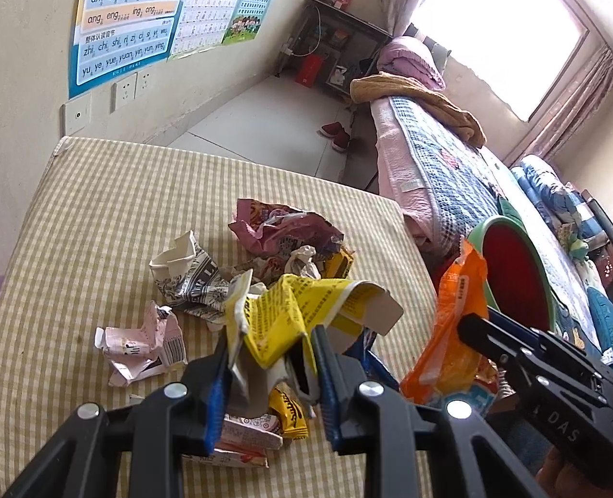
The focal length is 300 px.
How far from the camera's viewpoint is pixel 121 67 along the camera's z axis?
1.737 ft

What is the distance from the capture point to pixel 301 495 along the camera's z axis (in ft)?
0.608

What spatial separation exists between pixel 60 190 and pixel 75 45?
0.388 metres

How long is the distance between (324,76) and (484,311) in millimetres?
2521

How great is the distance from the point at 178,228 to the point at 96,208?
0.318ft

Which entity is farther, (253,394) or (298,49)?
(298,49)

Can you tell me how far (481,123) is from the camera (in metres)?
2.359

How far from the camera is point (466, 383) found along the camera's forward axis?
0.488 ft

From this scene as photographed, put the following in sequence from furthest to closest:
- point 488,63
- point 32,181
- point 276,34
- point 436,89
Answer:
point 488,63 → point 436,89 → point 276,34 → point 32,181

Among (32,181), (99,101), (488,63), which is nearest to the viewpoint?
(32,181)

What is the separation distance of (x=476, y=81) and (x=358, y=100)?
169.6 cm

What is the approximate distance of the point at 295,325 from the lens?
0.105 metres

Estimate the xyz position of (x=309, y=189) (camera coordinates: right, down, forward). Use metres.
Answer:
(0.005, -0.089, 0.440)

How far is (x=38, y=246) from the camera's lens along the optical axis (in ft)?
0.658

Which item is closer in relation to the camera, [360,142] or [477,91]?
[360,142]

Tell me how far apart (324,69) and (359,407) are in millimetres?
2595

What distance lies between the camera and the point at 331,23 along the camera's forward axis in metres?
1.931

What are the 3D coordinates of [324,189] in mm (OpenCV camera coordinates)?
(29, -93, 458)

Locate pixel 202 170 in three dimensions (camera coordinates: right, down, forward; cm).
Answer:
(-13.5, -10.4, 36.5)

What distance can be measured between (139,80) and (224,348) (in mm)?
861

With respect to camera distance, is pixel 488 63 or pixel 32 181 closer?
pixel 32 181

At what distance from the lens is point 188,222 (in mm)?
305

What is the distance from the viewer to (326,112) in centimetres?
195.6
